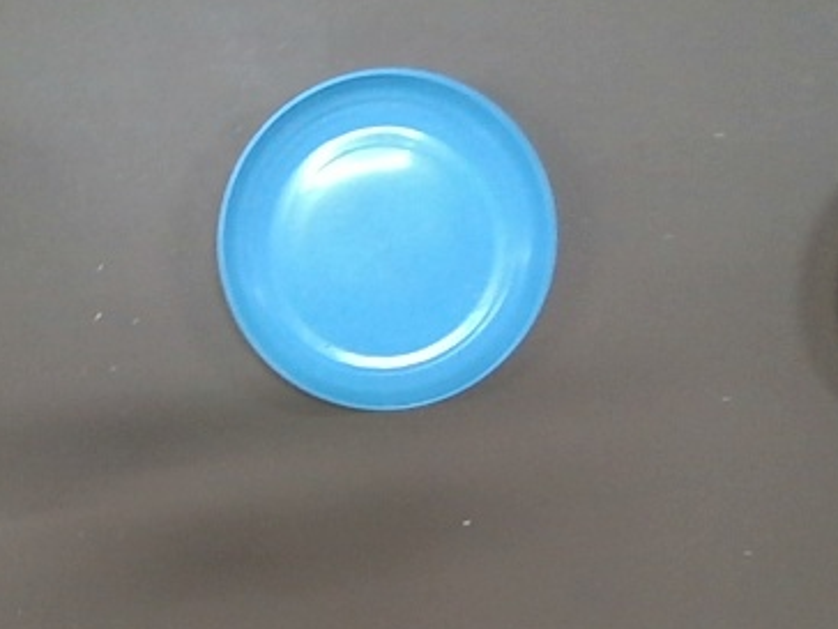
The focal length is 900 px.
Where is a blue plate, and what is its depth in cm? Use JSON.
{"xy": [385, 220], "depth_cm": 53.7}
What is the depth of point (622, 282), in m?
0.555
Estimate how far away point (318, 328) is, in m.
0.548
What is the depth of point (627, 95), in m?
0.533
